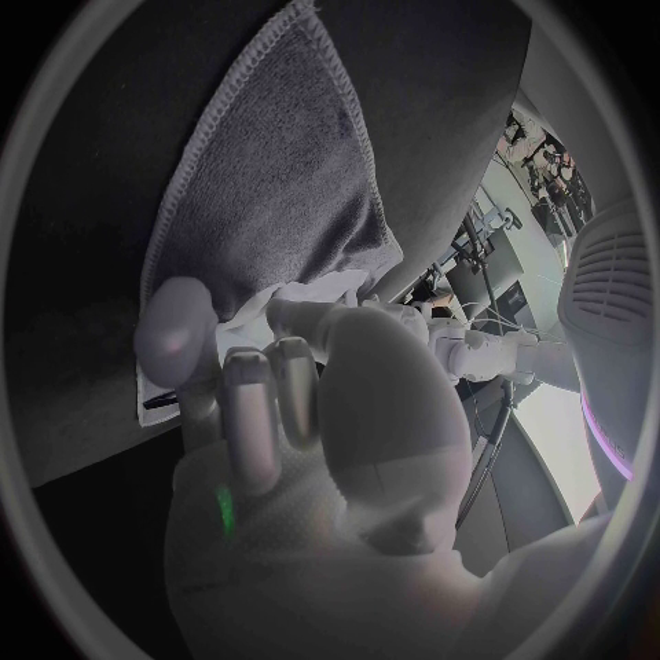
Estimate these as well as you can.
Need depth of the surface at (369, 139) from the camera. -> Around 0.075m.
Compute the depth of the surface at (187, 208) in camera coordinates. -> I'd say 0.054m.
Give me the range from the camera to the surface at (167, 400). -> Roughly 0.161m.
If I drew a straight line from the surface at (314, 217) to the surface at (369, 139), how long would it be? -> It's about 0.049m.
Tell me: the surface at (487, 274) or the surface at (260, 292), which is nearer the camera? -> Looks like the surface at (260, 292).
